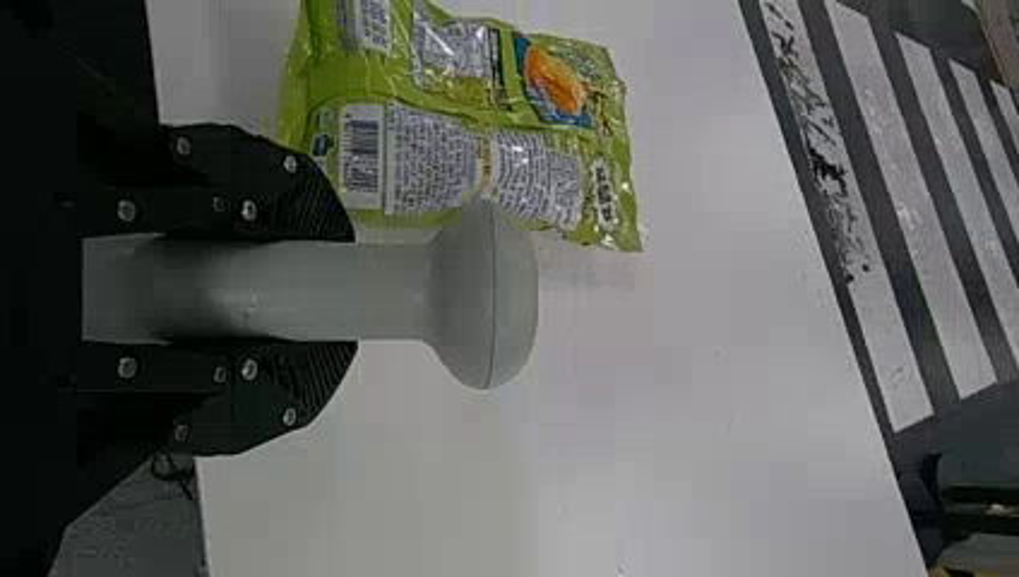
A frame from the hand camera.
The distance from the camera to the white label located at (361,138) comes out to 0.264 m.
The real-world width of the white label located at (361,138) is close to 0.020 m.
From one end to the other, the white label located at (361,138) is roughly 0.053 m.
